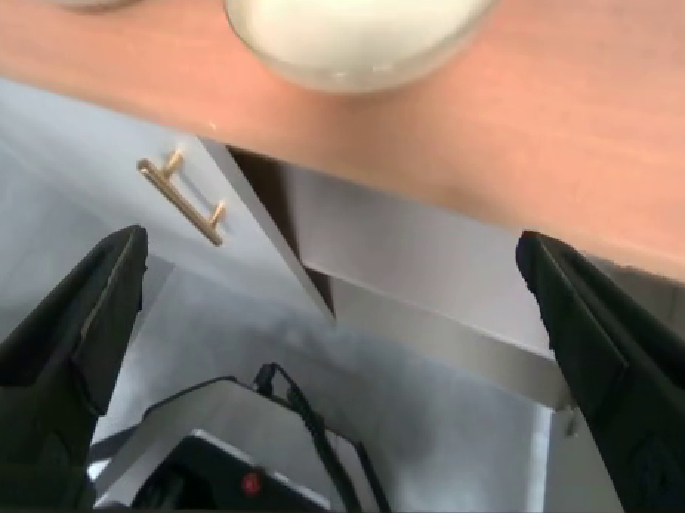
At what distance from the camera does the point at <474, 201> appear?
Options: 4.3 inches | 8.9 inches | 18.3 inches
8.9 inches
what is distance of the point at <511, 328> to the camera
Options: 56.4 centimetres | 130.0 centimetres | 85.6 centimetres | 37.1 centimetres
56.4 centimetres
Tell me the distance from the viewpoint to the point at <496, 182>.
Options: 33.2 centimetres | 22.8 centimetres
22.8 centimetres
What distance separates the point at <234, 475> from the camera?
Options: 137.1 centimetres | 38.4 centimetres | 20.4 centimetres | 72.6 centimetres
72.6 centimetres
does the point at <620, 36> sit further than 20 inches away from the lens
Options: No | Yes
No
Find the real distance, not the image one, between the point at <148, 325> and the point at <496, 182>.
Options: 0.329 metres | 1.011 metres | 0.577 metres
1.011 metres
